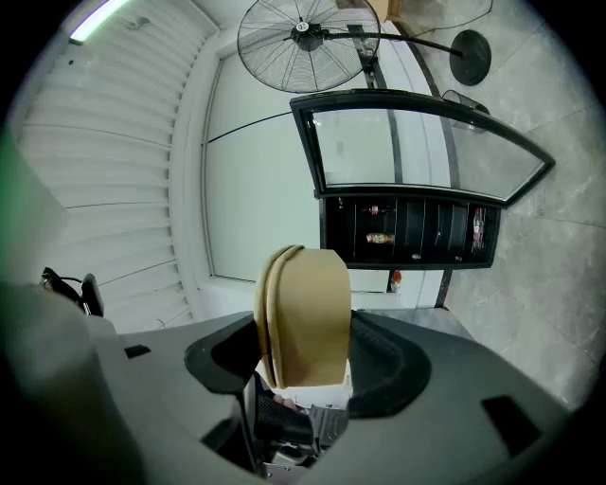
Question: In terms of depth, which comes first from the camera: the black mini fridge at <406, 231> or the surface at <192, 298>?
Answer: The black mini fridge at <406, 231>.

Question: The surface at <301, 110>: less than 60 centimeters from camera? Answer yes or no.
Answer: yes

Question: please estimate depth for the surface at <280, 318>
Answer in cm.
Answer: 7.6 centimeters.

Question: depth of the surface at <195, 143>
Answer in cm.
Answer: Depth: 145.0 centimeters.

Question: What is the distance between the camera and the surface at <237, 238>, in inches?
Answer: Depth: 64.6 inches.

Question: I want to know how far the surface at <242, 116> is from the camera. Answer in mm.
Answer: I'd say 1342 millimeters.

